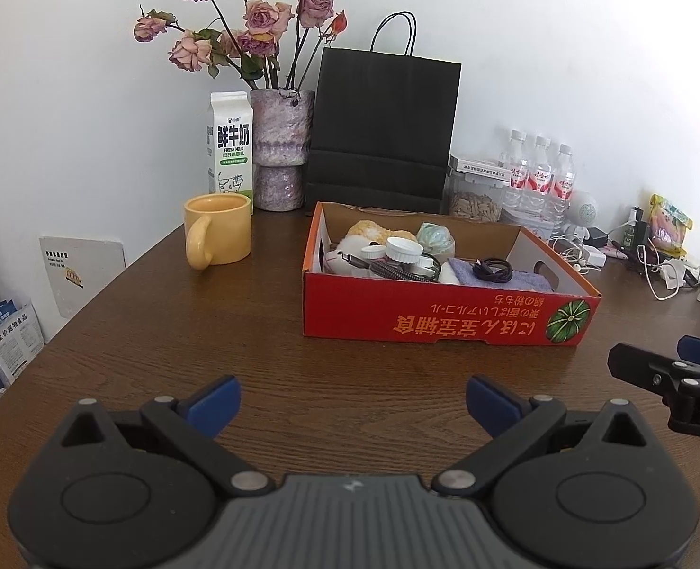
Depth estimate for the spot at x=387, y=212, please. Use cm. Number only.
51.0

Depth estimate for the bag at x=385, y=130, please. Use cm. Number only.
59.4

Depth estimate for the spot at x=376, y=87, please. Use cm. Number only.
56.2

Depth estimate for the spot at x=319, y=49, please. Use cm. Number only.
60.6

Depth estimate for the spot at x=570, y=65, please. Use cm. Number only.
56.9

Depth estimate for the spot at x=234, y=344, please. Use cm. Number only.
32.0

